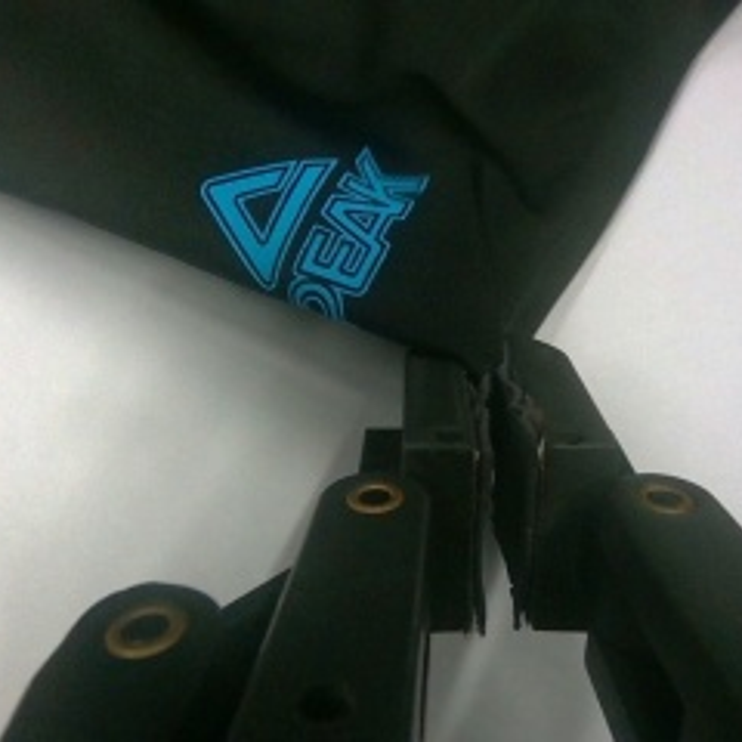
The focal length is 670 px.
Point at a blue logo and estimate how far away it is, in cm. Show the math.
Location: (261, 199)
Edges: (266, 290), (326, 157)
Apparent size = √((326 − 266)² + (290 − 157)²) = 146 px
Actual size ≈ 2.3 cm
Distance = focal length × actual size / apparent size = 670 × 2.3 / 146 = 10.6 cm
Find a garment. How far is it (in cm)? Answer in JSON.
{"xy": [375, 153], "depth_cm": 11.2}
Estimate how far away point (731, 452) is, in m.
0.115
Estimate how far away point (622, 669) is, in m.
0.068
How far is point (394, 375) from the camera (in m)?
0.109
